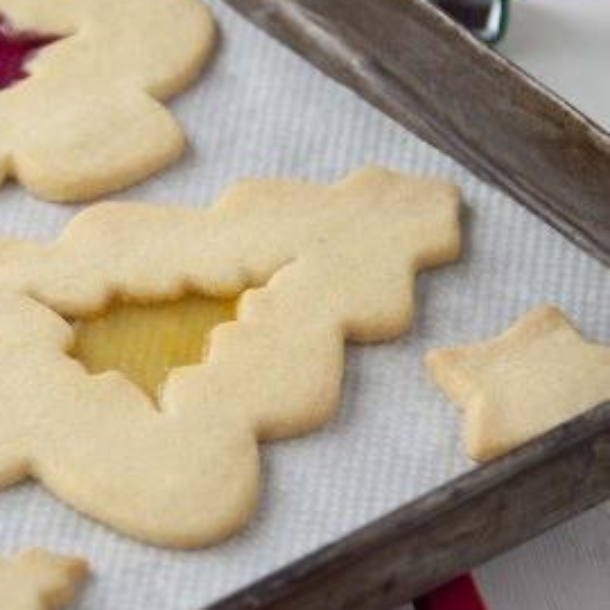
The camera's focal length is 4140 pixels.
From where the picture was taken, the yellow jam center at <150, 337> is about 716 mm away.
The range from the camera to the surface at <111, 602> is 667 mm.
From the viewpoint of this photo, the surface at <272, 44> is 769 mm away.
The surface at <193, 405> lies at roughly 695 mm from the camera.
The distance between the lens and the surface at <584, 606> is 693 mm.
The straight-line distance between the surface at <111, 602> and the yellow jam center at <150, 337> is 65 mm.
